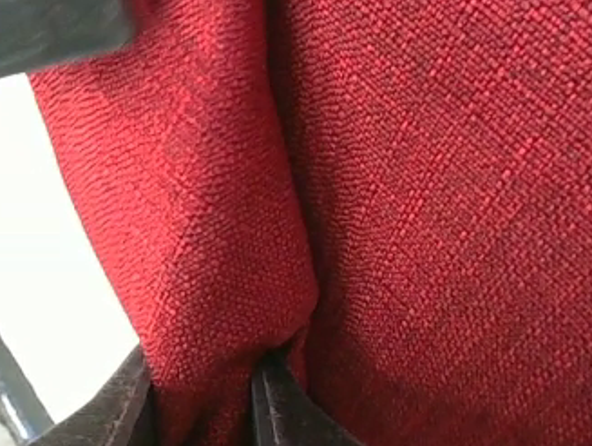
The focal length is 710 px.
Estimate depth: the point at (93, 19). 10 cm
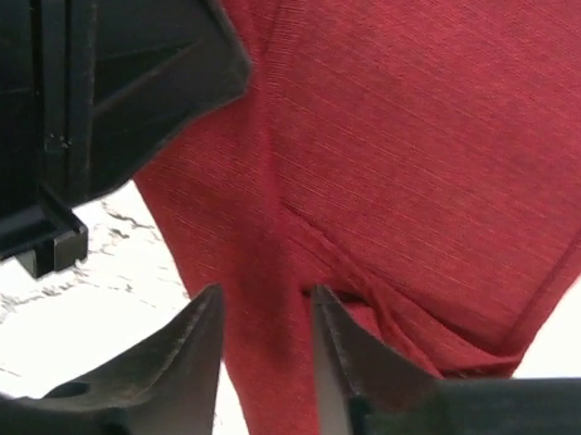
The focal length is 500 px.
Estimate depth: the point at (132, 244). 19 cm
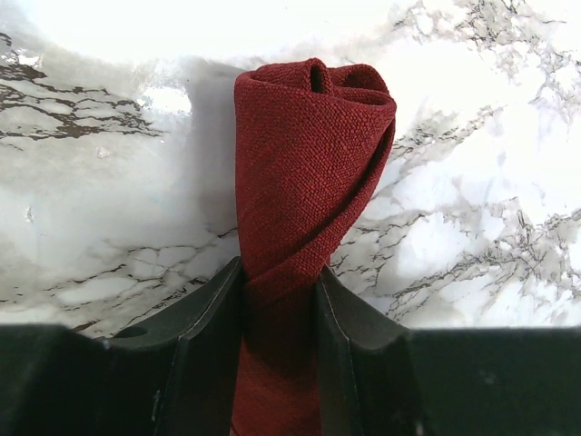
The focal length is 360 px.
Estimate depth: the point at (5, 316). 12 cm
